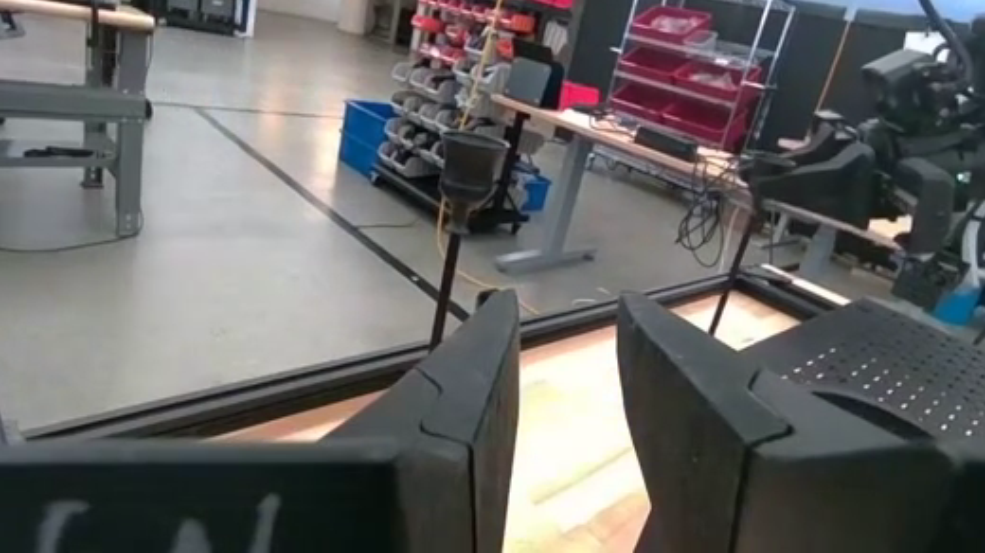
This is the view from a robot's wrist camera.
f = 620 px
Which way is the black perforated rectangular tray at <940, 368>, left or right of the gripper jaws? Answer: right
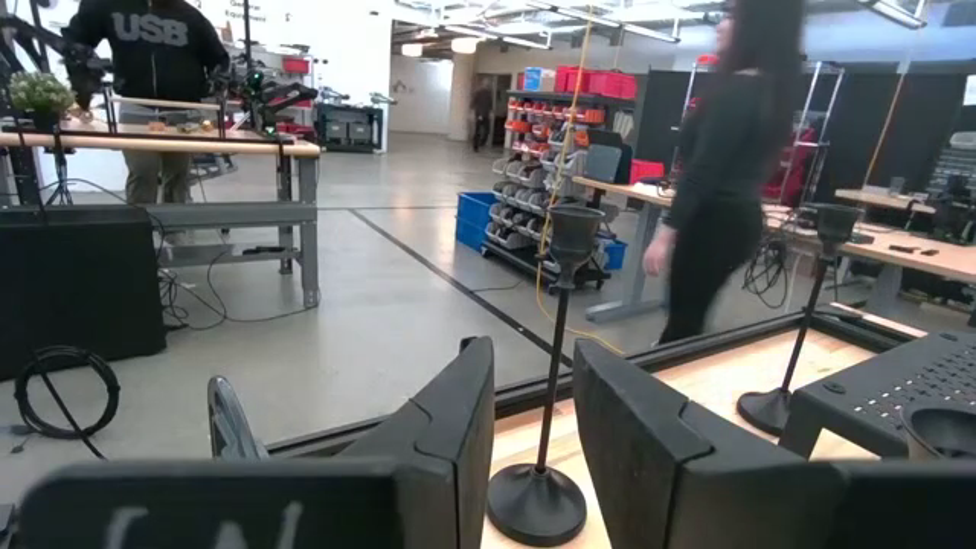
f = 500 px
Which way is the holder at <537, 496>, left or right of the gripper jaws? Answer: right
